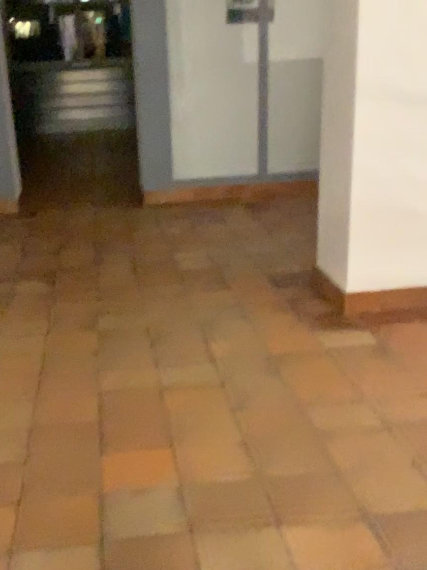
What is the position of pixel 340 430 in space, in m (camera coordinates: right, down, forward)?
(0.46, 0.52, 2.80)

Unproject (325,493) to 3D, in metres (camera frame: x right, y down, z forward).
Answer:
(0.35, 0.65, 2.41)

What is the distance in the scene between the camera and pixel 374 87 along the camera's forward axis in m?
3.64

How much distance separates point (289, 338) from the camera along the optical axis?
3.68 m

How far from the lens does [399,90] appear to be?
3657mm

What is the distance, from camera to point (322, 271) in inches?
165

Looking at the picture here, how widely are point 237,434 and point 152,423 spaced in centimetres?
33

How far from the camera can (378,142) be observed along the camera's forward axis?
3718 millimetres

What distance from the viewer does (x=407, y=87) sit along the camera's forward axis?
12.0 feet

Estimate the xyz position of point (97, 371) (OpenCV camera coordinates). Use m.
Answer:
(-0.50, 0.38, 3.33)

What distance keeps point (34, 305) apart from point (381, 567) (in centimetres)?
266

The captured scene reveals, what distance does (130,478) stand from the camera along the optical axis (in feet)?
8.18

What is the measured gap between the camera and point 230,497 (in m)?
2.39

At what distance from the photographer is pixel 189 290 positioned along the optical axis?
14.5 feet
